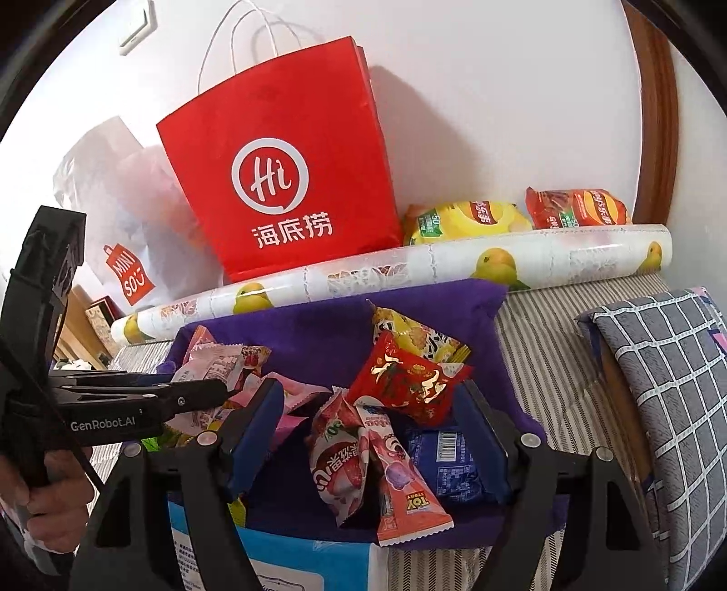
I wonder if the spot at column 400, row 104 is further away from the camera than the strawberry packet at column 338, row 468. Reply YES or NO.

YES

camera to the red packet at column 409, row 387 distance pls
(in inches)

6.8 inches

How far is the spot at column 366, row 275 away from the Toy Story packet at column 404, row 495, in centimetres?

18.8 centimetres

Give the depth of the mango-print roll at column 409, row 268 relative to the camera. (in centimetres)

25.4 centimetres

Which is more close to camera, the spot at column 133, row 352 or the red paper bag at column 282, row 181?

The red paper bag at column 282, row 181

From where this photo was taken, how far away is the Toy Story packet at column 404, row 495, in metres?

0.121 metres

